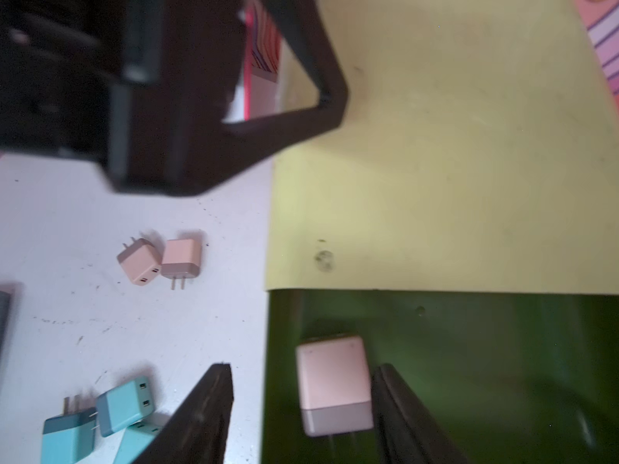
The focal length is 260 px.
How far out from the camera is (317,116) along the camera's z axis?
111 mm

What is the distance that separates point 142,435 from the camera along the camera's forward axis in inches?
10.79

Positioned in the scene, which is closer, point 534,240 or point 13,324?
point 534,240

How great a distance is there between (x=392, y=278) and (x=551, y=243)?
85 millimetres

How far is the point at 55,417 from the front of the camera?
28.2 centimetres

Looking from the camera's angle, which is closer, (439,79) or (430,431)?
(430,431)

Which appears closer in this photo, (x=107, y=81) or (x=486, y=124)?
(x=107, y=81)

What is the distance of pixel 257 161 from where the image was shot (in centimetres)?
8.9

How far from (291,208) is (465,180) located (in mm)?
93

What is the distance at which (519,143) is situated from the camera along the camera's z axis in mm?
146

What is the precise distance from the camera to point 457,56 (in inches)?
6.28

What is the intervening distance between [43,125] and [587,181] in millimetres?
226

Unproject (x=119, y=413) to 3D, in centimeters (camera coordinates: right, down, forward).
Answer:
(-20.6, 18.3, 28.0)

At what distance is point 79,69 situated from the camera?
5.5 centimetres

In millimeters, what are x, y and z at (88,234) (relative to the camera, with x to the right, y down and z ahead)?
(-319, 3, 372)

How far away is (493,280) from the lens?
129mm

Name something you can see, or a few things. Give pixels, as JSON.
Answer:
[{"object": "open drawer", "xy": [510, 361]}]

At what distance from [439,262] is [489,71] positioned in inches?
4.64
